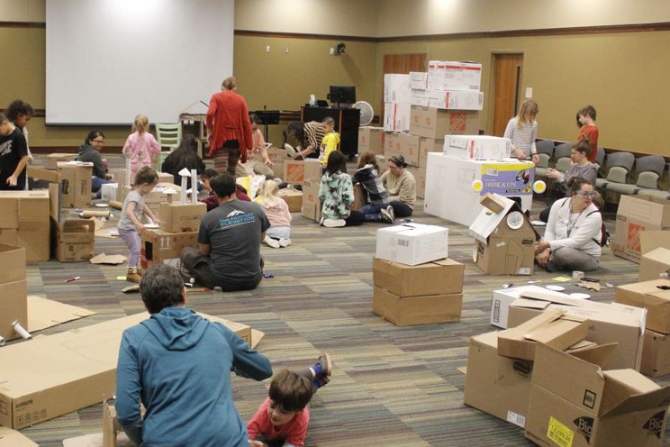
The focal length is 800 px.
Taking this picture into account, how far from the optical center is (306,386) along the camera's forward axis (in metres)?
3.67

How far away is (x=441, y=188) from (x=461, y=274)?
181 inches

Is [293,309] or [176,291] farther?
[293,309]

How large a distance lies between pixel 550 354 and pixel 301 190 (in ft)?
25.7

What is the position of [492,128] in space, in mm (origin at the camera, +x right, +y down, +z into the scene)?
(2868, -1746, 15046)

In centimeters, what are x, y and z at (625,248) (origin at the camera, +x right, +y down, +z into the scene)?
(302, 26, 867)

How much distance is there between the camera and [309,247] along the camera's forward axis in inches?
336

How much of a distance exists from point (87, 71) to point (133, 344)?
14.0 m

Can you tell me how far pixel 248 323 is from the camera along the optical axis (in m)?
5.78

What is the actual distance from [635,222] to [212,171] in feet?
14.9

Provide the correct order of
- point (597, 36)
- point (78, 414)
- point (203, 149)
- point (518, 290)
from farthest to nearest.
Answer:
point (203, 149) > point (597, 36) > point (518, 290) > point (78, 414)

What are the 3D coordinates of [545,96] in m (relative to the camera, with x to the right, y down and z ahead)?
(3.40, -2.06, 13.38)

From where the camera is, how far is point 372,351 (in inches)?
211

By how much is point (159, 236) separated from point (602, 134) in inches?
309

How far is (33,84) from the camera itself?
52.0ft

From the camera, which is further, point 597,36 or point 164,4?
point 164,4

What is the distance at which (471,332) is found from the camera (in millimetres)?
5854

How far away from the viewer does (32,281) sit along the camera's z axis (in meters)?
6.54

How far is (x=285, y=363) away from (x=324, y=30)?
1424 centimetres

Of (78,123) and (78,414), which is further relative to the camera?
(78,123)

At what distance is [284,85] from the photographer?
1807 cm

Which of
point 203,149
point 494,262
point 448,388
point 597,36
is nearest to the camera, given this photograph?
point 448,388

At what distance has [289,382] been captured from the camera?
11.9ft
